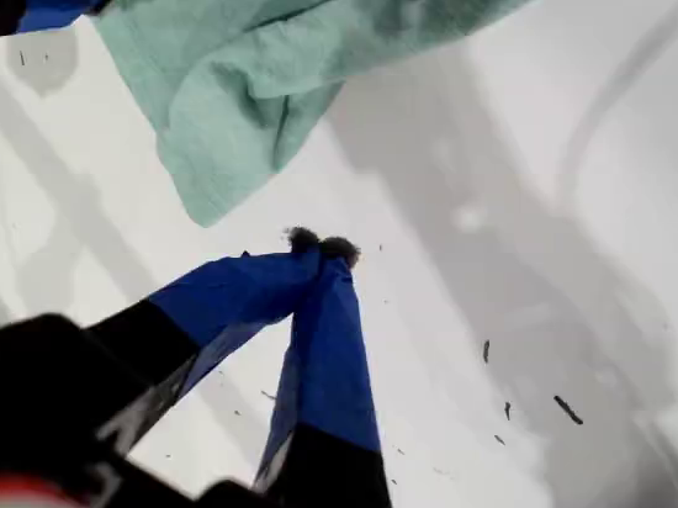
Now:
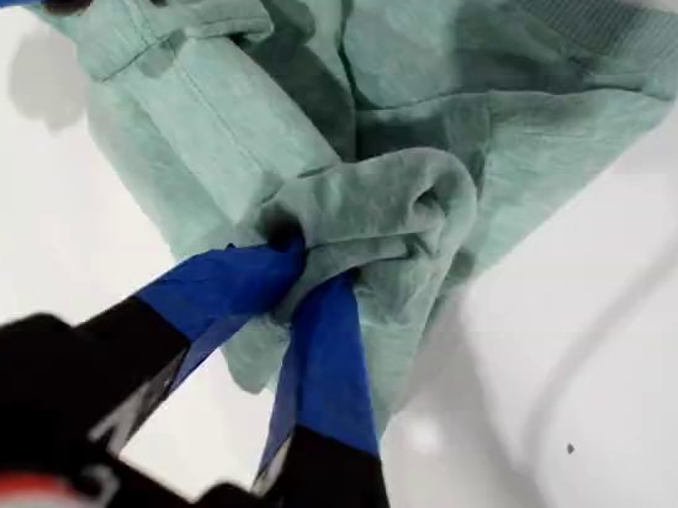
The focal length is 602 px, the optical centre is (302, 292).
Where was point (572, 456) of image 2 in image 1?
out of view
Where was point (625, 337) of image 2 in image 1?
out of view
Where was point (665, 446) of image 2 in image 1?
out of view
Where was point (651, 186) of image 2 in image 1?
out of view
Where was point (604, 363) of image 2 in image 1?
out of view
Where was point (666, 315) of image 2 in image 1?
out of view
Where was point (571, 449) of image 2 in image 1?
out of view
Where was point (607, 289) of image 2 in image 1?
out of view
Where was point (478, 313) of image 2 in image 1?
out of view
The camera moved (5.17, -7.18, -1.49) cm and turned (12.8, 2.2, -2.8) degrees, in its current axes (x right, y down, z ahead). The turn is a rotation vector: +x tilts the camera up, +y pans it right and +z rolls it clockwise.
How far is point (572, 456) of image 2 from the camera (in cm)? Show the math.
Match in image 1: out of view, so can't triangulate
Depth ~ 20.7 cm
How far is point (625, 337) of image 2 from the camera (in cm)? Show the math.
Match in image 1: out of view, so can't triangulate
Depth ~ 19.2 cm
